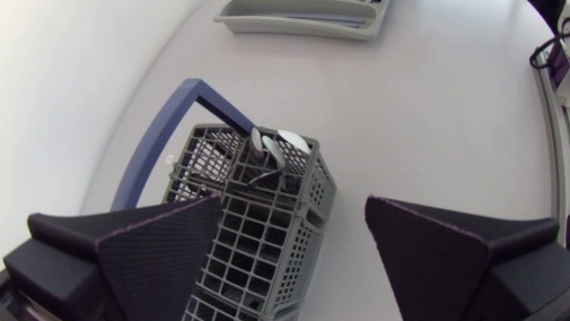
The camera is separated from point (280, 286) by 198 mm.
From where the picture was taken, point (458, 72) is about 311 mm away.
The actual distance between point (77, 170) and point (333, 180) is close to 608 mm.
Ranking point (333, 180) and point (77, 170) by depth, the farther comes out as point (77, 170).
